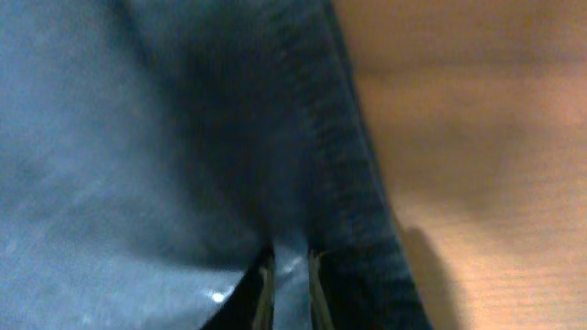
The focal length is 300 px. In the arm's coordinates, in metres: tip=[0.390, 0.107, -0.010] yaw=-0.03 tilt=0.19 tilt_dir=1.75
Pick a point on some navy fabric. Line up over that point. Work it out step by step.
Navy fabric: at (186, 154)
Spot straight below the gripper: (290, 272)
Error right in the image: about -0.032 m
Error up in the image: about 0.038 m
Image right, in the arm's axes = (cos(yaw), sin(yaw)) = (cos(-0.03), sin(-0.03)) = (1.000, -0.030)
Image up, in the arm's axes = (-sin(yaw), cos(yaw)) = (0.030, 1.000)
Move = error right * image right + error up * image up = -0.032 * (1.000, -0.030) + 0.038 * (0.030, 1.000) = (-0.031, 0.039) m
Target = tip + move = (0.390, 0.107) + (-0.031, 0.039) = (0.359, 0.146) m
Distance to move = sqrt((-0.031)^2 + 0.039^2) = 0.050 m
Lined up to begin with (within 0.02 m)? 0.050 >= 0.02, so no
